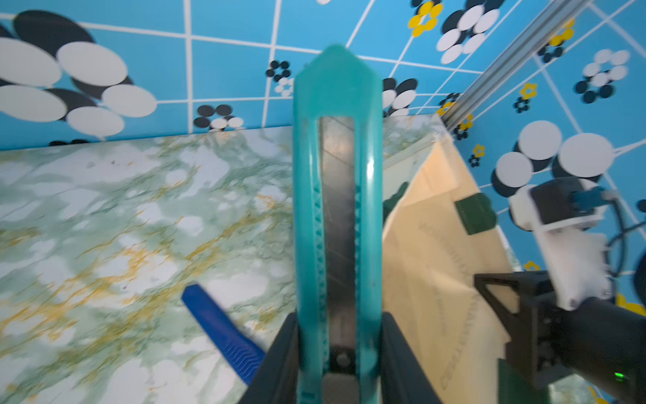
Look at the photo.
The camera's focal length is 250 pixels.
The estimated depth of pixel column 150, row 350 from the camera is 0.311m.
By my estimate, pixel column 179, row 233 is 0.361m from the camera.
Seen from the camera, pixel column 325, row 26 lies at a depth of 0.327m.
Checking pixel column 576, row 314 against pixel column 287, row 353, the farther from the camera turns out to be pixel column 576, row 314.
The photo places pixel column 153, row 353 at a depth of 0.311m.
The z-distance from the camera to pixel column 350, row 195 is 0.080m.
